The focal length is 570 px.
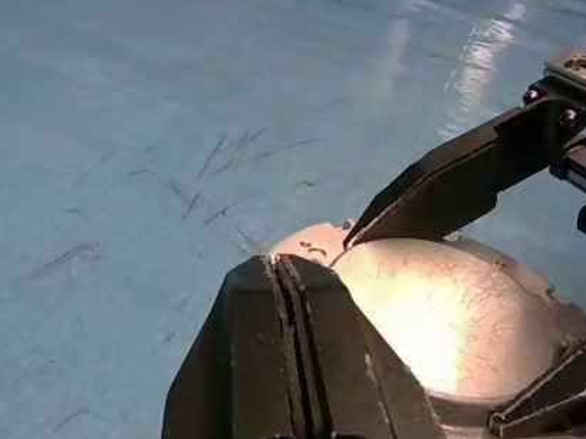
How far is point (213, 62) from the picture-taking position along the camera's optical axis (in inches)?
13.98

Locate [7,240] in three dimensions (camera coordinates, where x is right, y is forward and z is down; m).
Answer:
(-0.103, 0.194, 0.008)

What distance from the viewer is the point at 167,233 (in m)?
0.215

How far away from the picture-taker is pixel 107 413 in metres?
0.149

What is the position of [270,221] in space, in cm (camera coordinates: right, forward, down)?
(-1.0, 23.3, 0.1)

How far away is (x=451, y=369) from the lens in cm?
13.3

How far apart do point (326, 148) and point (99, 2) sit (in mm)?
240

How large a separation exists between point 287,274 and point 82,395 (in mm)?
93

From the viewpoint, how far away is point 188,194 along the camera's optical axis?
0.238 m

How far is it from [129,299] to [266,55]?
0.243 metres

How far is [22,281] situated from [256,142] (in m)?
0.139

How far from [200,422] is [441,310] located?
9.6 cm

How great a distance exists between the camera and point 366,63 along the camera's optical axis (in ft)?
1.308

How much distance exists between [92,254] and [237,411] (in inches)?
5.90

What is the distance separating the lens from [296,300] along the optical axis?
83mm

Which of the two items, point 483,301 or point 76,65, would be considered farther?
point 76,65

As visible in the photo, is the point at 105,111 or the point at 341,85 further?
the point at 341,85

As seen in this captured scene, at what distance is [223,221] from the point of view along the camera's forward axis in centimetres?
22.7

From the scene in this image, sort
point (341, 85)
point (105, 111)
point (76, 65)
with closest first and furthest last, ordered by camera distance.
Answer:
1. point (105, 111)
2. point (76, 65)
3. point (341, 85)

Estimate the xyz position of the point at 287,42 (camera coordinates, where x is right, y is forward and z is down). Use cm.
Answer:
(-0.4, 40.8, -12.7)

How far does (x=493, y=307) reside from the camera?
0.497ft

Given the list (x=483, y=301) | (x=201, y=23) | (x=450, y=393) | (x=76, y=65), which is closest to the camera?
(x=450, y=393)

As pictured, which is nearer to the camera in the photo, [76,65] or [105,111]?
[105,111]
